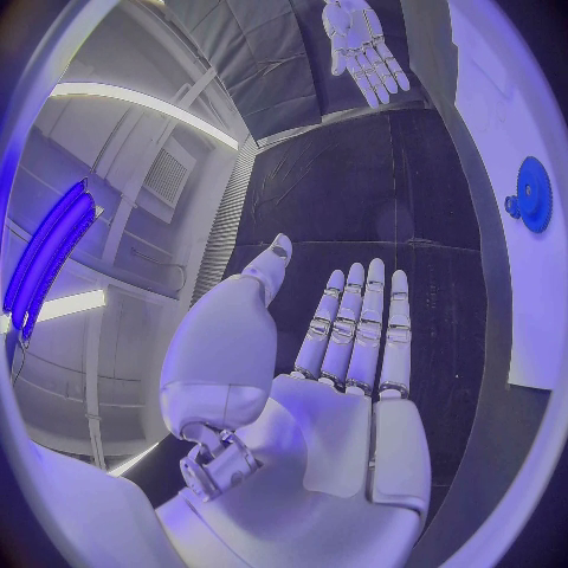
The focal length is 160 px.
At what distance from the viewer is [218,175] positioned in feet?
5.03

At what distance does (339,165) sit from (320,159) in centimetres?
13.6

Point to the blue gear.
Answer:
(534,195)

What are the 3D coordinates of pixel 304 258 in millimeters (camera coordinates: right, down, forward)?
(81, -100, 742)

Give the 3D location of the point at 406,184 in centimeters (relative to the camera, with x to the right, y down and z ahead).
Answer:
(53.3, -36.3, 55.2)

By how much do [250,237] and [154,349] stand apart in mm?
1298

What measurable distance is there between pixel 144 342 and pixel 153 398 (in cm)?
42.8

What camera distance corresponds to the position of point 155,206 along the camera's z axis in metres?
1.32

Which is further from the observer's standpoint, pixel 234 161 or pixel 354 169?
pixel 234 161

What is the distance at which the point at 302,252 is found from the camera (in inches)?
29.72

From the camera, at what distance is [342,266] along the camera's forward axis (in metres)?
0.65

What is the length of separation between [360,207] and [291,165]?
535mm

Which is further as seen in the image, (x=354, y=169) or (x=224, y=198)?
(x=224, y=198)

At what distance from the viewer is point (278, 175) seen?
974 millimetres

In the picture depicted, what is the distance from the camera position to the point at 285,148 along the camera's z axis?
1014 millimetres

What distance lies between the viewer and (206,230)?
134.4 cm

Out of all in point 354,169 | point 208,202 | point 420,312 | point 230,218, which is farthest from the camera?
point 208,202

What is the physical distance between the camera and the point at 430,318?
45.7 cm
